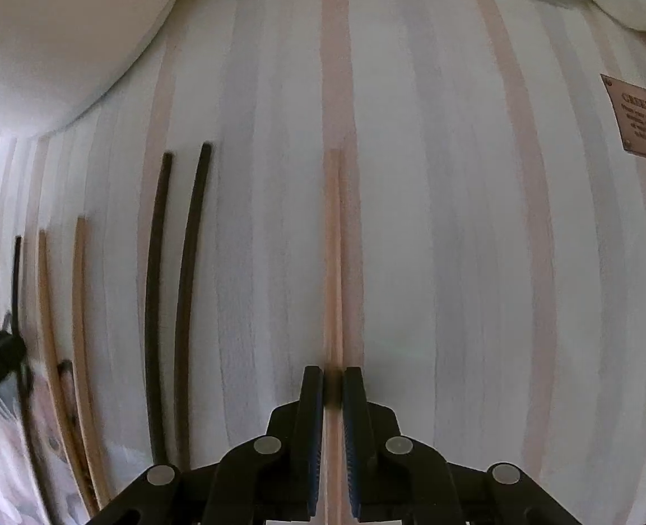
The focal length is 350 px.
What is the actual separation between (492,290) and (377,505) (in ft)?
0.274

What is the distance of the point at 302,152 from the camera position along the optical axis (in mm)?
134

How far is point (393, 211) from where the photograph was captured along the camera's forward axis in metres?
0.124

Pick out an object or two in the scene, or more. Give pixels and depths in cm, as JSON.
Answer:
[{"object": "light bamboo chopstick", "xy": [332, 255], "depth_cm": 12.9}]

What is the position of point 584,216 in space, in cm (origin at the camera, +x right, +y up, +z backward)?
(10.0, 2.0, -10.7)

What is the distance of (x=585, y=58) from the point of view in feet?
0.358

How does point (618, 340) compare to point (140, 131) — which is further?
point (140, 131)

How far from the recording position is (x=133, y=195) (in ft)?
0.488

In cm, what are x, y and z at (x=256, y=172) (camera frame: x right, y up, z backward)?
(-2.7, 3.6, -13.7)

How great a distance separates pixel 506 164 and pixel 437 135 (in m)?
0.028

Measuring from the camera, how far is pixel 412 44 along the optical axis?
0.401 ft

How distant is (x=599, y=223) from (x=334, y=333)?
0.114m

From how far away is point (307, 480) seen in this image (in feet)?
0.207

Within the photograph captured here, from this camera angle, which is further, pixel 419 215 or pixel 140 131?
pixel 140 131

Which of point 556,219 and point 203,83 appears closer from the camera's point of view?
point 556,219

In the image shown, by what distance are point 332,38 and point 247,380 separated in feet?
0.495

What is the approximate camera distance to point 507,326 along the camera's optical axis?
4.37 inches

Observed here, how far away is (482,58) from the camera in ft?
0.378
